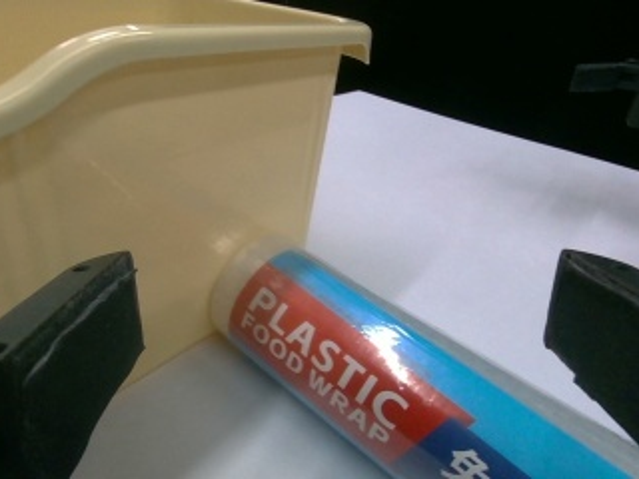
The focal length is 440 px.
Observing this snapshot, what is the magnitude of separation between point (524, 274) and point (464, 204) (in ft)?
0.35

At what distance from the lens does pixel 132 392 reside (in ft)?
0.63

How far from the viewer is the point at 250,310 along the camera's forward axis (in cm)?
19.6

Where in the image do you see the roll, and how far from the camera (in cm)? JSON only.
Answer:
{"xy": [376, 386], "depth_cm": 16.3}

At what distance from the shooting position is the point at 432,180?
0.45m

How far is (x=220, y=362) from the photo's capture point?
0.703 feet

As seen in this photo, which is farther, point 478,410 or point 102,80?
point 478,410

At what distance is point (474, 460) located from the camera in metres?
0.14

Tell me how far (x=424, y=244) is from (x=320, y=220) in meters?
0.08

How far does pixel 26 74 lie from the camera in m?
0.10

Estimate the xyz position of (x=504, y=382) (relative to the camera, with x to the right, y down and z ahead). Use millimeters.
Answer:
(67, 52, 160)

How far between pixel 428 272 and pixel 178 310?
179 millimetres

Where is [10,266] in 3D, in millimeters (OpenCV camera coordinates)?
(-96, 8, 129)

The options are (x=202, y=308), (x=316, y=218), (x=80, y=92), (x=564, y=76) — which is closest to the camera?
(x=80, y=92)

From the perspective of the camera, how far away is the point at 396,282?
29.4cm

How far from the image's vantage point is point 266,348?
0.626ft

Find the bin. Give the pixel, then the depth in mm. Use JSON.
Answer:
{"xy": [124, 168], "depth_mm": 145}

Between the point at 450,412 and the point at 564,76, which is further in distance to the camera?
the point at 564,76

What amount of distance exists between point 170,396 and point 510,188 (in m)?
0.40
